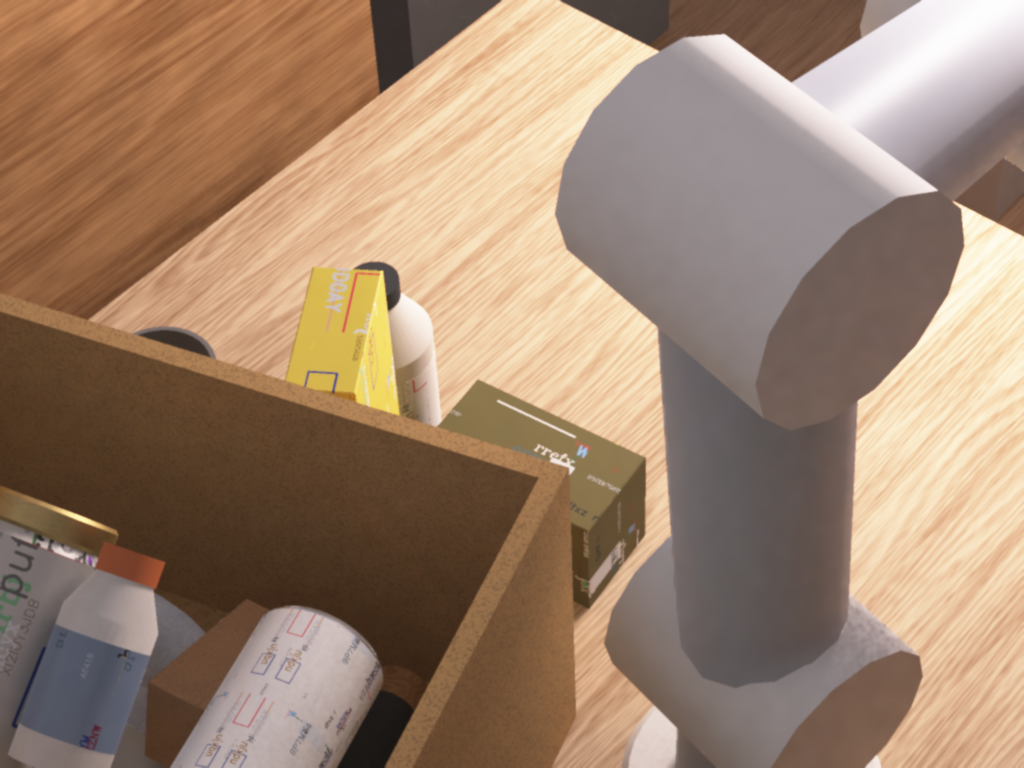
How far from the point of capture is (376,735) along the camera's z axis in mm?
1177

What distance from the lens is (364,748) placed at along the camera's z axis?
1171 millimetres

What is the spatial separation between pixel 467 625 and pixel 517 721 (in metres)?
0.121

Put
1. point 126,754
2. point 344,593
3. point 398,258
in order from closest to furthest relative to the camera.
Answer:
point 126,754, point 344,593, point 398,258

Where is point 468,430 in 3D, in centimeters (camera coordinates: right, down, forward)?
(-2.5, 2.7, 128.0)

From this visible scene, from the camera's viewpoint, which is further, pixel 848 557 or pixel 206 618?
pixel 206 618

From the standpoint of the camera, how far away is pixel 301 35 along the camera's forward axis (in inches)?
70.60

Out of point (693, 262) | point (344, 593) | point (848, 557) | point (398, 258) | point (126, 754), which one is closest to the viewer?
point (693, 262)

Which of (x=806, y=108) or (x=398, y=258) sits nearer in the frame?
(x=806, y=108)

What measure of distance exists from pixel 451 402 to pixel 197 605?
0.213 meters

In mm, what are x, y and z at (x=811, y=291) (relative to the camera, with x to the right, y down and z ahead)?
(105, -33, 779)

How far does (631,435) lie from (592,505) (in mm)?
138

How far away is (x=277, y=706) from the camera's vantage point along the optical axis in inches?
39.45

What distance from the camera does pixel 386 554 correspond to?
3.850ft

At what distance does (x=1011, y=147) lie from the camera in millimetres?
1001

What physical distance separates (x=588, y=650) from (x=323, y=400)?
10.06 inches

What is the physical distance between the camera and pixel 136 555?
1023mm

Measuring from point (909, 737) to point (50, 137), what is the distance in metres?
0.781

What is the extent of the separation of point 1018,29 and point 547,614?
1.197 feet

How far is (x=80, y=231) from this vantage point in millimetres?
1696

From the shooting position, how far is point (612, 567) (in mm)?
1289

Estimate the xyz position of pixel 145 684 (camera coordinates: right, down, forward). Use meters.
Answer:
(-0.197, 0.161, 1.189)

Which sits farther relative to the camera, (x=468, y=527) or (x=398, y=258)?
(x=398, y=258)
